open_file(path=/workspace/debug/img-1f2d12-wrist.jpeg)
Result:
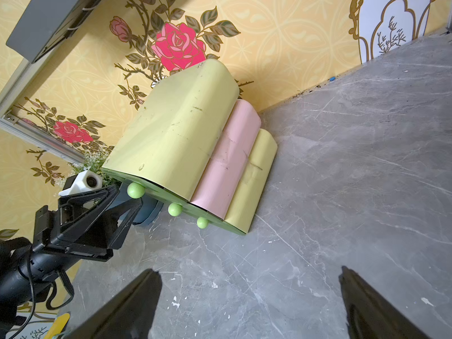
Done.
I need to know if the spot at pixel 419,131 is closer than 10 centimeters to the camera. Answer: no
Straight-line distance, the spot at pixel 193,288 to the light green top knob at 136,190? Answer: 22.3 centimeters
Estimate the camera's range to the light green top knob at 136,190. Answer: 29.8 centimeters
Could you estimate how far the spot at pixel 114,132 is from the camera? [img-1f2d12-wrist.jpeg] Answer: 71.8 centimeters
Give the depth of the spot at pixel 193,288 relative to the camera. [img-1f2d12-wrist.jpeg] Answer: 38.8 centimeters
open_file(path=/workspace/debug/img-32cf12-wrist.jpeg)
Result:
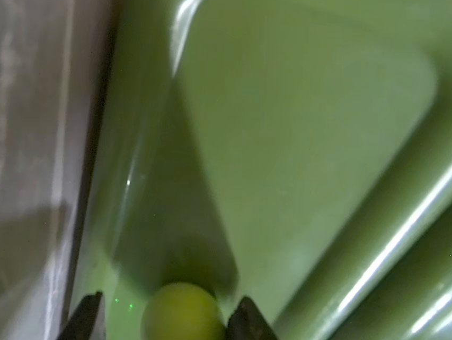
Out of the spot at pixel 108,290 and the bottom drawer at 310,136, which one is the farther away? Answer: the spot at pixel 108,290
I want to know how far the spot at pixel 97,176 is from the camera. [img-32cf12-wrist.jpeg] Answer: 8.5 centimeters
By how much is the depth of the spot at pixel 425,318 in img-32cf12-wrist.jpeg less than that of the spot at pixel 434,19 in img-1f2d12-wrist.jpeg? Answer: 26.1 centimeters
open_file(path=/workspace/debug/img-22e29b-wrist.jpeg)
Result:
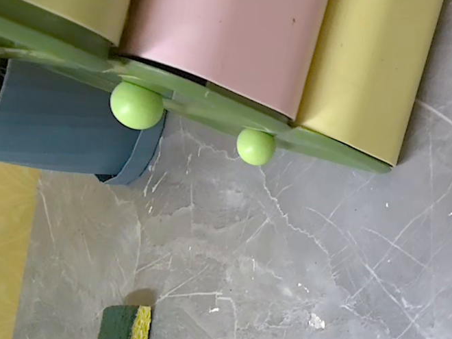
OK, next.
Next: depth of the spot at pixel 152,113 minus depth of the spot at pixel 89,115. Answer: -25.6 centimeters
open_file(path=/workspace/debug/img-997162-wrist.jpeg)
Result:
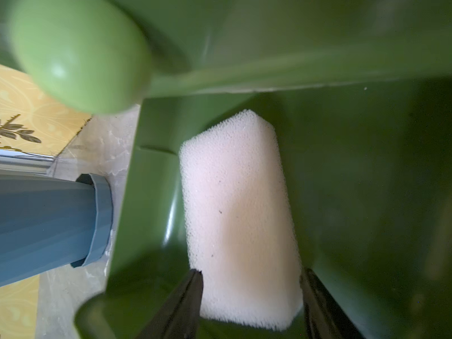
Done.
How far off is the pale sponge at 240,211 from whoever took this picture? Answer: 12.1 centimeters
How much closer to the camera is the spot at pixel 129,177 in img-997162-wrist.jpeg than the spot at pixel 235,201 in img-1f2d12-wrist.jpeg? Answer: 17.0 centimeters
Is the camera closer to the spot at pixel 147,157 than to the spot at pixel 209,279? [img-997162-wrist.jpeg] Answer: no
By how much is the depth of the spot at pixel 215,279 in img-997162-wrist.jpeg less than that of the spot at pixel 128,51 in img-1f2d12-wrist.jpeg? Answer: 37.0 centimeters
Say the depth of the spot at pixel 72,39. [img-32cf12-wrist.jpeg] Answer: 5.9 centimeters
